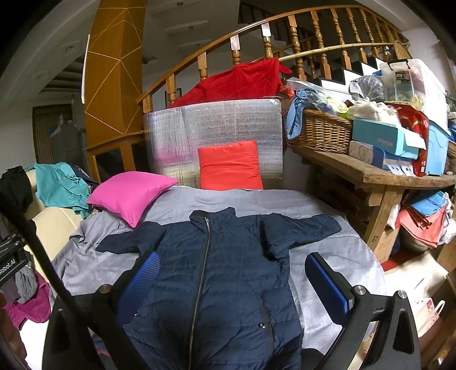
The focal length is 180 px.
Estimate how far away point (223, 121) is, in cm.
111.7
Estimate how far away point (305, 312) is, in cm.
31.2
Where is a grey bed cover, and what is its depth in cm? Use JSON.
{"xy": [95, 267], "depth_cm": 47.4}
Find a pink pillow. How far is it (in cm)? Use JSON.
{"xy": [127, 193], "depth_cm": 72.0}
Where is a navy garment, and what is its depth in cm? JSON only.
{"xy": [221, 288], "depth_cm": 36.4}
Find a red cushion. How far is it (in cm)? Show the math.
Position in the image: (230, 166)
Edge pixels: (200, 167), (258, 164)
Span in pixels = √((258 - 200)² + (167 - 164)²) = 58 px
Actual span ≈ 38.5 cm
Distance = focal length · actual span / span in pixels = 180 · 38.5 / 58 = 119.5 cm
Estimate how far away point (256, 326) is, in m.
0.296
